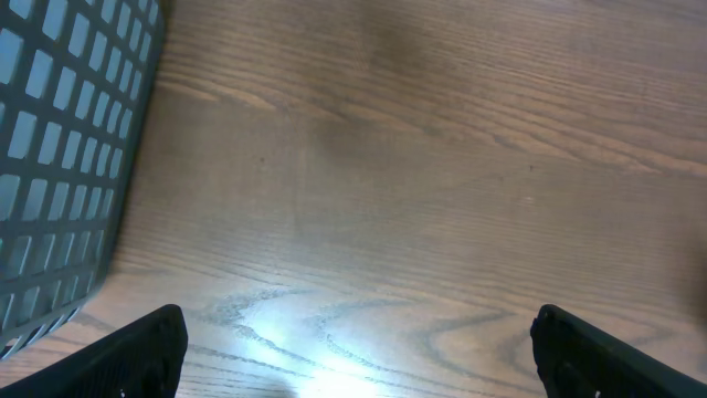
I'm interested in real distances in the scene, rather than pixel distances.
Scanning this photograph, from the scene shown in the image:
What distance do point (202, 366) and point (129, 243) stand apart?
0.145 meters

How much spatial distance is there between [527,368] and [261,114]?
0.399 m

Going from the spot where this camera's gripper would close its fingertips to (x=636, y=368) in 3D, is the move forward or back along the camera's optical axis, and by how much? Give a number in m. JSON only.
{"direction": "back", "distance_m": 0.033}

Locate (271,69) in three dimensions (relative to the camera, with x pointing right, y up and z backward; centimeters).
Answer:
(-9.3, 14.1, -38.7)

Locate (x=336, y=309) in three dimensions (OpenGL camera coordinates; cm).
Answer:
(-2.2, -11.5, -37.6)

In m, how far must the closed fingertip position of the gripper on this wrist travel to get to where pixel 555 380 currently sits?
0.050

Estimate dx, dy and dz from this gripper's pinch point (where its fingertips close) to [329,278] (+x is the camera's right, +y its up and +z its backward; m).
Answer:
(-0.028, -0.049, -0.283)

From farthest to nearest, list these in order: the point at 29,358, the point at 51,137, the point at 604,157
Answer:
1. the point at 604,157
2. the point at 29,358
3. the point at 51,137

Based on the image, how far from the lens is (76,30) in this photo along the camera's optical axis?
0.743ft

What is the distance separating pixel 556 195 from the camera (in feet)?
1.327

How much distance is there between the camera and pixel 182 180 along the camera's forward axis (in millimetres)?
371

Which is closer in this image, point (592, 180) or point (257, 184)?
point (257, 184)

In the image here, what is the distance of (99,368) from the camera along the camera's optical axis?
0.065m

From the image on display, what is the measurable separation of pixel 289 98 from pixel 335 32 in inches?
3.58

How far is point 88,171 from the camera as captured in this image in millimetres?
274

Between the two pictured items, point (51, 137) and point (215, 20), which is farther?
point (215, 20)

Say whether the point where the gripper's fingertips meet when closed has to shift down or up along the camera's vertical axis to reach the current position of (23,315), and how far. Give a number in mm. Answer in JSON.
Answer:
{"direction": "down", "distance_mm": 43}

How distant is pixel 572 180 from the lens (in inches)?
16.04

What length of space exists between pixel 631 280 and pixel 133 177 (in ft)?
1.828

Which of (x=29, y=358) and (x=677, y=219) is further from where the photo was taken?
(x=677, y=219)

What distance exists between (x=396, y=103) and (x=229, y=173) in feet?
0.639

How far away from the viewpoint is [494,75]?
0.408 m

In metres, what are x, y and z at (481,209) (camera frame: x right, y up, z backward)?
(0.137, -0.011, -0.396)

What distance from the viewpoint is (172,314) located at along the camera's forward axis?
9.1 centimetres

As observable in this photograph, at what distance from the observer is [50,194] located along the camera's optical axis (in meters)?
0.234

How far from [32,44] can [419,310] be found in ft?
1.212

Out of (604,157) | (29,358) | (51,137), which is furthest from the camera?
(604,157)
